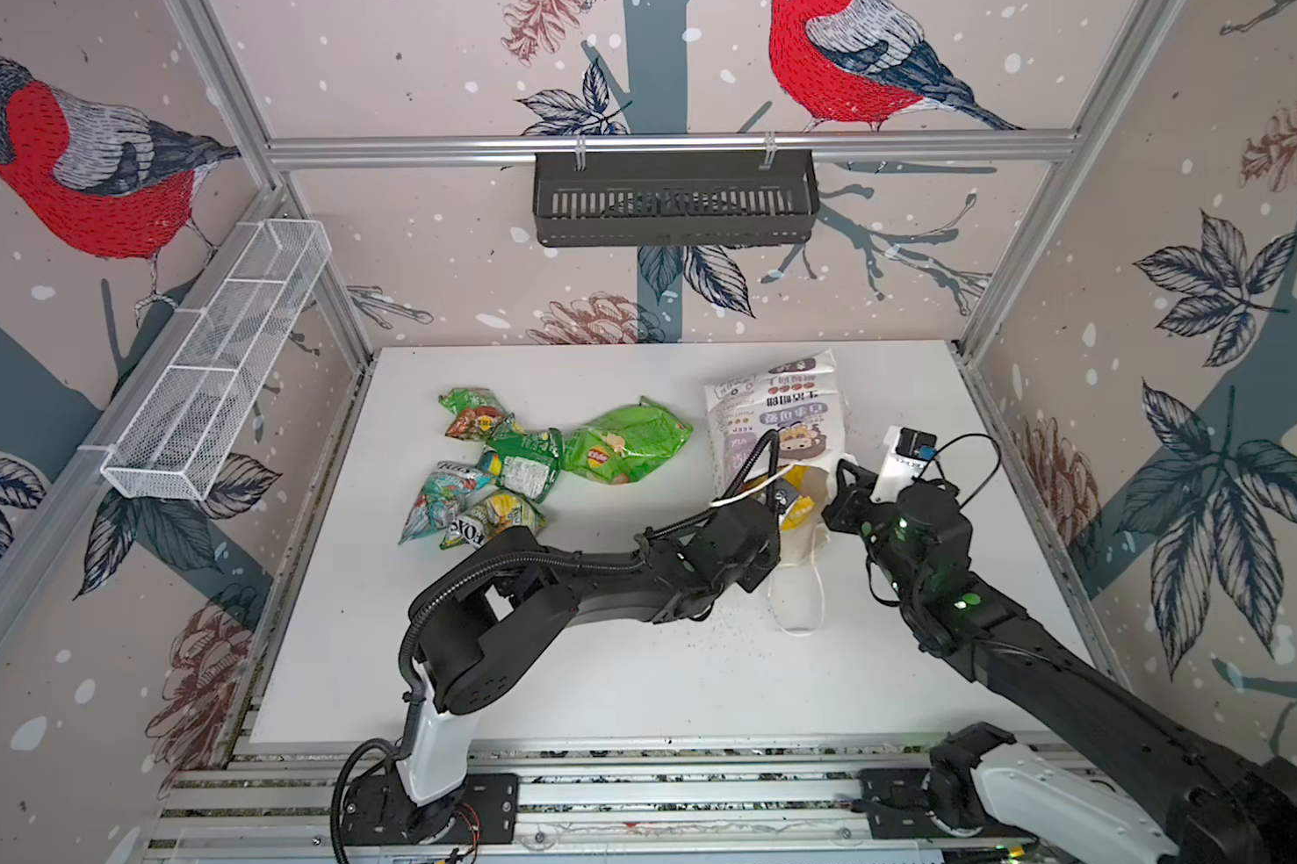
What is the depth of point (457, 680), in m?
0.478
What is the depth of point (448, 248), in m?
1.102
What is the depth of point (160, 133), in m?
0.774
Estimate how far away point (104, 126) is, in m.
0.692
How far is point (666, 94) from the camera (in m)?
0.921
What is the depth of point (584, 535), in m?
0.971
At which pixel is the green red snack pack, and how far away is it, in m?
(476, 413), 1.056 m
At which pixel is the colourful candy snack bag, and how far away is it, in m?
(438, 500), 0.949 m
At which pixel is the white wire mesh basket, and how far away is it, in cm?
(169, 451), 70.0 cm
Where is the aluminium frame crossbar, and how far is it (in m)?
(919, 146), 0.948 m
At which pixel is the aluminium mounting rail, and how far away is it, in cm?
(683, 799), 76.1 cm
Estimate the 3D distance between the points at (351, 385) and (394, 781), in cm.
79.2
